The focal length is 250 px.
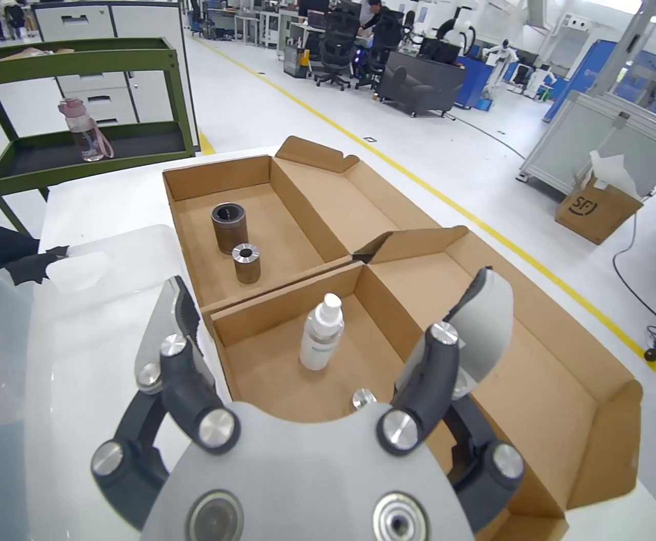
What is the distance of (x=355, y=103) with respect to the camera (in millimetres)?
3047

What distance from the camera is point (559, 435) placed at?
0.23 metres

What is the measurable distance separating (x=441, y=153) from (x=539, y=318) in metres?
2.44

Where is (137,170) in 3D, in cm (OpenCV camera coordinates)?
(-41.2, -20.5, 54.2)

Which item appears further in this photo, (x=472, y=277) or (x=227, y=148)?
(x=227, y=148)

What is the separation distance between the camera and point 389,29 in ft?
10.11

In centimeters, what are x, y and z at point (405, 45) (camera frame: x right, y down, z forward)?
(119.2, -295.4, 318.6)

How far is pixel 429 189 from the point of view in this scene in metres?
1.82

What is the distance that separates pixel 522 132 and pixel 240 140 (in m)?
4.00

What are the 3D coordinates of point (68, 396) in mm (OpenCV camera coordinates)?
(-280, 153, 254)

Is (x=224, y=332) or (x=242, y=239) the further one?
(x=242, y=239)

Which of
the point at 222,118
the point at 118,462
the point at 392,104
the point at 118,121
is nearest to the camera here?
the point at 118,462

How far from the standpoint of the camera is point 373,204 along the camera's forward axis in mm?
551

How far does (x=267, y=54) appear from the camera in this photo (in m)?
4.53

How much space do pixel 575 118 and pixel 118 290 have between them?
283.3cm

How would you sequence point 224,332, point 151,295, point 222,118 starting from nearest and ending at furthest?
point 224,332
point 151,295
point 222,118

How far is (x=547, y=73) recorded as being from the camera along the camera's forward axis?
4670 mm

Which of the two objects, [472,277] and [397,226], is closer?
[472,277]

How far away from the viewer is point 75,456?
0.22 metres

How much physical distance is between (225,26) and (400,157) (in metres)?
5.06

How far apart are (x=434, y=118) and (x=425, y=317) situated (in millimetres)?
3740

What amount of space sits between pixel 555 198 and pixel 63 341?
311.9cm

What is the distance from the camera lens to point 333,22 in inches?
121.45
